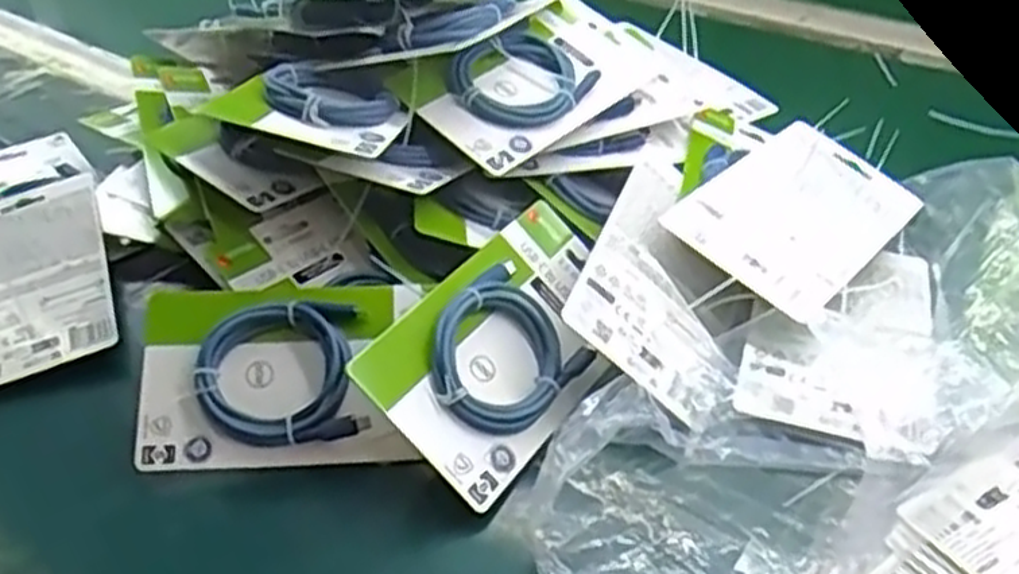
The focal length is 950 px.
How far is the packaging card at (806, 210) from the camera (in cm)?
58.2
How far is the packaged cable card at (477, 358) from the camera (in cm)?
52.3
